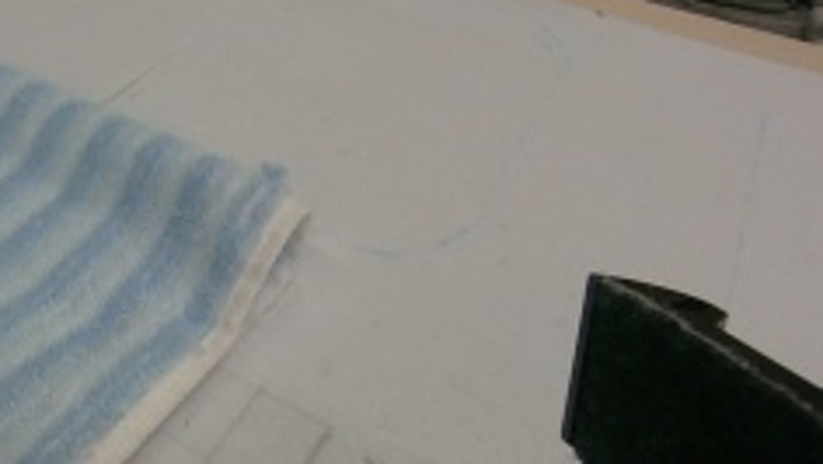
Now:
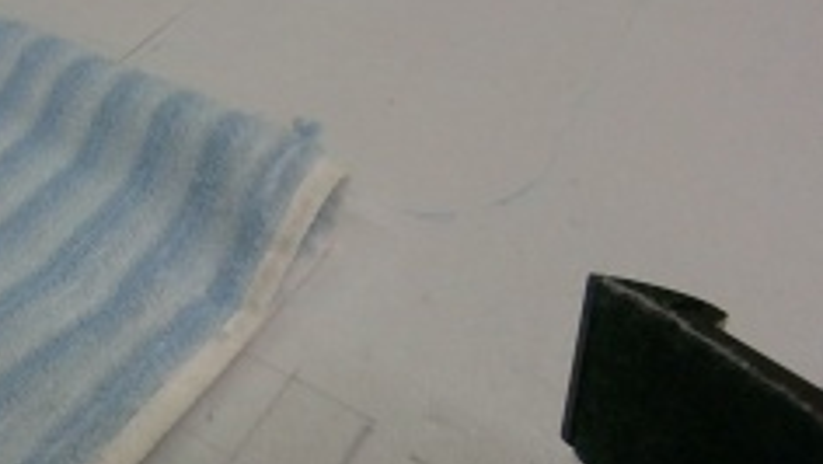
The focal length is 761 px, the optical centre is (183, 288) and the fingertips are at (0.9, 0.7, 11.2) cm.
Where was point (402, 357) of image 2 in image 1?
[357, 373]
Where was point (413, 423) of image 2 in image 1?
[366, 430]
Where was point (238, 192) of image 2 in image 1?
[213, 225]
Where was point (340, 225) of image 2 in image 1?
[301, 258]
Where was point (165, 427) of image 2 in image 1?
[150, 429]
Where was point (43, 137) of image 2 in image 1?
[33, 172]
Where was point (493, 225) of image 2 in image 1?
[435, 262]
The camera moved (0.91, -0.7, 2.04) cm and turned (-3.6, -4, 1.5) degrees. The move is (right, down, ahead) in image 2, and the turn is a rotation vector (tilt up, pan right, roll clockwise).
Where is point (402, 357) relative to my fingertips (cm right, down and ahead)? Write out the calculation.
Same point in image 1: (357, 373)
Lens distortion: small
Corrected for the turn = (357, 373) rotated by (3.6, 4, -1.5) degrees = (414, 321)
Shift in y = 321 - 357 = -36 px
Pixels from centre = 321 - 288 = 33 px
Depth = (focal length · move down - pixels from centre · move ahead) / shift = (761 · (-0.7) - 33 · 2.04) / (-36) = (-532.7 - 67.32) / (-36) = -600.02 / (-36) = 16.7 cm
Right of the camera = (x - centre x) · depth / focal length = (402 - 183) · 16.7 / 761 = 4.8 cm
Down from the camera = (y - centre y) · depth / focal length = (357 - 288) · 16.7 / 761 = 1.5 cm
From the fingertips = (right, down, depth) - fingertips = (4.8, 1.5, 16.7) - (0.9, 0.7, 11.2) = (3.9, 0.8, 5.5) cm
If I closed now, would that point be between the fingertips? no
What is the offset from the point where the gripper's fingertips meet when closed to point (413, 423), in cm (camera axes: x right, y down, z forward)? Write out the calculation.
Same point in image 1: (366, 430)
Lens distortion: small
Corrected for the turn = (366, 430) rotated by (3.6, 4, -1.5) degrees = (424, 378)
Shift in y = 378 - 423 = -45 px
Pixels from centre = 378 - 288 = 90 px
Depth = (focal length · move down - pixels from centre · move ahead) / shift = (761 · (-0.7) - 90 · 2.04) / (-45) = (-532.7 - 183.6) / (-45) = -716.3 / (-45) = 15.9 cm
Right of the camera = (x - centre x) · depth / focal length = (413 - 183) · 15.9 / 761 = 4.8 cm
Down from the camera = (y - centre y) · depth / focal length = (423 - 288) · 15.9 / 761 = 2.8 cm
From the fingertips = (right, down, depth) - fingertips = (4.8, 2.8, 15.9) - (0.9, 0.7, 11.2) = (3.9, 2.1, 4.7) cm
If I closed now, would that point be between the fingertips? no
